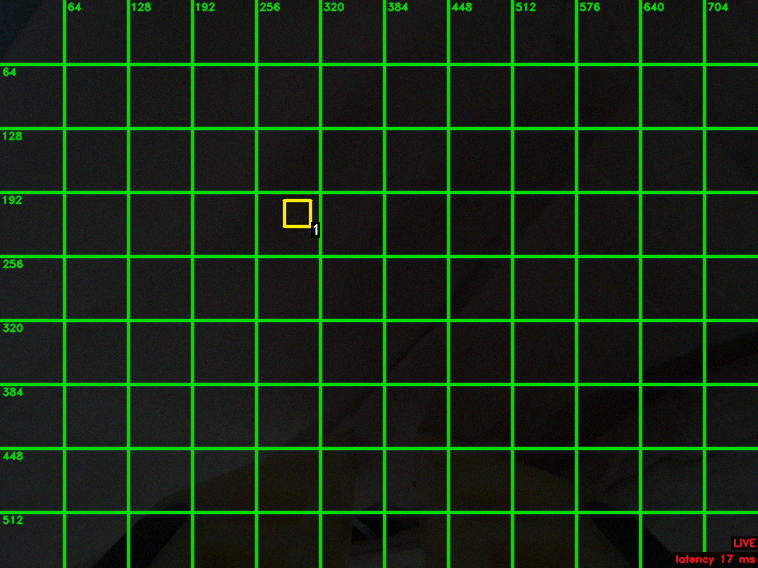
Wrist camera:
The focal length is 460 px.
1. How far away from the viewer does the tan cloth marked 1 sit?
8.7 centimeters
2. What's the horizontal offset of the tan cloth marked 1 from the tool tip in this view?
Left 1.7 centimeters
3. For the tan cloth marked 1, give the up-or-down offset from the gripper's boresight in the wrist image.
Up 4.6 centimeters
